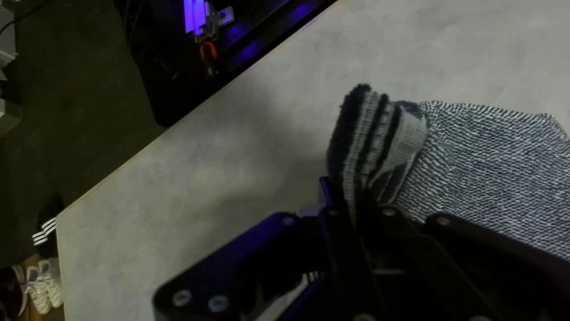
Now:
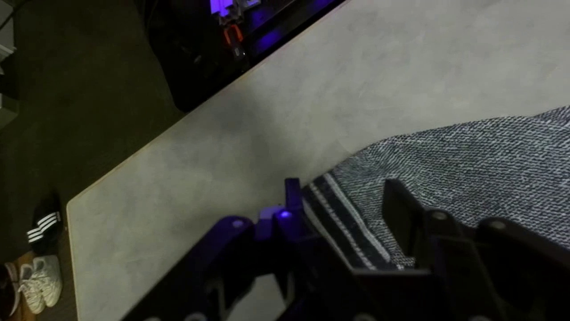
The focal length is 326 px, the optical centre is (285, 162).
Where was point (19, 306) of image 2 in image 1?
[27, 307]
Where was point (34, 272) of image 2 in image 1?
[39, 274]
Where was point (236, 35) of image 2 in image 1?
[211, 53]
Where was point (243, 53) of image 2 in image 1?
[216, 72]
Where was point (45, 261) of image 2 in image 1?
[49, 263]
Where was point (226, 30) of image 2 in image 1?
[202, 48]
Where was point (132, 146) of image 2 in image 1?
[131, 149]
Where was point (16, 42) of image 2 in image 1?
[18, 47]
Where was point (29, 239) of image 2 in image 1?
[34, 242]
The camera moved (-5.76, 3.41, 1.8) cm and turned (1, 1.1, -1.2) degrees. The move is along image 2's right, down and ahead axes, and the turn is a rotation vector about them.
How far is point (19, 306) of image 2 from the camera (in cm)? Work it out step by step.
In image 1: (27, 307)
Lens distortion: small
Without the rotation = (27, 307) rotated by (-1, -1.1, 1.2) degrees = (11, 311)
Shift in x = 11 - 19 = -8 px, too small to triangulate
Estimated depth ~ 178.6 cm
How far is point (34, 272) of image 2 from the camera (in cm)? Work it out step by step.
In image 1: (39, 274)
Lens distortion: small
Without the rotation = (39, 274) rotated by (-1, -1.1, 1.2) degrees = (25, 277)
Shift in x = 25 - 34 = -9 px, too small to triangulate
Estimated depth ~ 174.2 cm
